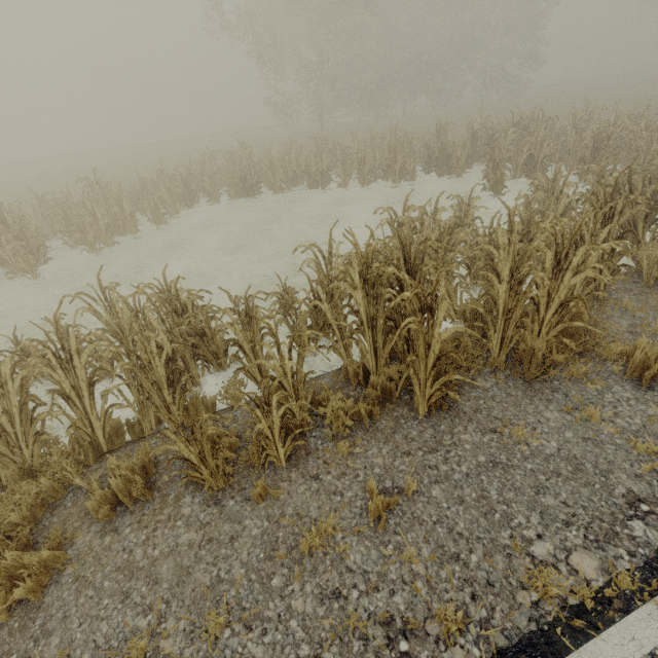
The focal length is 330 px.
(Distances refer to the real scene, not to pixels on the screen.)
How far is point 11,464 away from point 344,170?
14.1m

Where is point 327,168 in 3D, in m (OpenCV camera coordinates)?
(-0.07, -7.13, 14.58)

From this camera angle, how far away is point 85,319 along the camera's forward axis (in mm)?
8445

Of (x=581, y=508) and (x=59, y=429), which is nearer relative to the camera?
(x=581, y=508)

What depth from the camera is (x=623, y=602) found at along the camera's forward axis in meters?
2.28

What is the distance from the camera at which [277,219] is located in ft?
44.8

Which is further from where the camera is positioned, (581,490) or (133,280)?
(133,280)

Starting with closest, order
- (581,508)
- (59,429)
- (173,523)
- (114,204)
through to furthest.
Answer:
1. (581,508)
2. (173,523)
3. (59,429)
4. (114,204)

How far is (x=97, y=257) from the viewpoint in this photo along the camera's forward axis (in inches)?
434

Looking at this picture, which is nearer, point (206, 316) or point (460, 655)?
point (460, 655)

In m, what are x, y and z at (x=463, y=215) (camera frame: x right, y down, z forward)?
(3.42, -2.90, 8.40)

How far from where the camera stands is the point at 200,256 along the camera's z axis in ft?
36.7

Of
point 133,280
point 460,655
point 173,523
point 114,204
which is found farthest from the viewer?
point 114,204

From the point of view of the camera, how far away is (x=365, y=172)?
1392 cm

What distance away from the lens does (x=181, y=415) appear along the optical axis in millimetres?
4273

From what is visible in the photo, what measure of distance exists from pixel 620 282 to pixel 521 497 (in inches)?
194

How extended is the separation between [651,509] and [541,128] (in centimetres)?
1359

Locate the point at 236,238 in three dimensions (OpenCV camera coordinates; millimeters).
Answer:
(-3444, -3405, 12312)

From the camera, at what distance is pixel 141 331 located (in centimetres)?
393

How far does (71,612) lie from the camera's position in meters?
2.69
